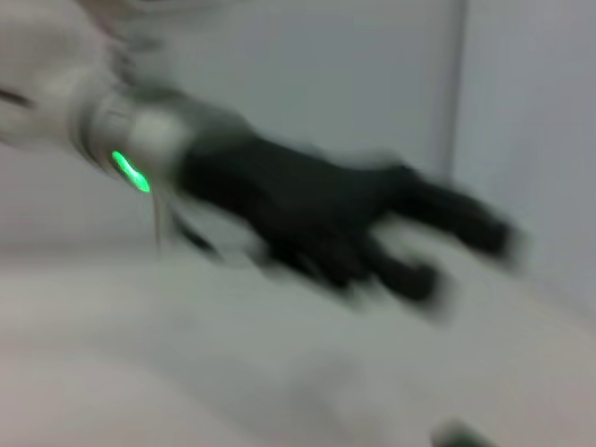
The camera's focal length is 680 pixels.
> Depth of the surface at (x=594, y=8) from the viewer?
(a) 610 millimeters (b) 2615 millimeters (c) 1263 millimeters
(a) 610 millimeters
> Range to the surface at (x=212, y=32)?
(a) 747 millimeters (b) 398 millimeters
(a) 747 millimeters
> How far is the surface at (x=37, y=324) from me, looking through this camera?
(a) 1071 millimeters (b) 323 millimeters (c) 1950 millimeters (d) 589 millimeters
(d) 589 millimeters
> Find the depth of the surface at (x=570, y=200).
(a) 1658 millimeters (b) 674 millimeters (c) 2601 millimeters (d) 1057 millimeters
(b) 674 millimeters
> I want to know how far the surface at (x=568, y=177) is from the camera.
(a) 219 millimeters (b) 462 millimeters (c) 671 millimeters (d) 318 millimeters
(c) 671 millimeters
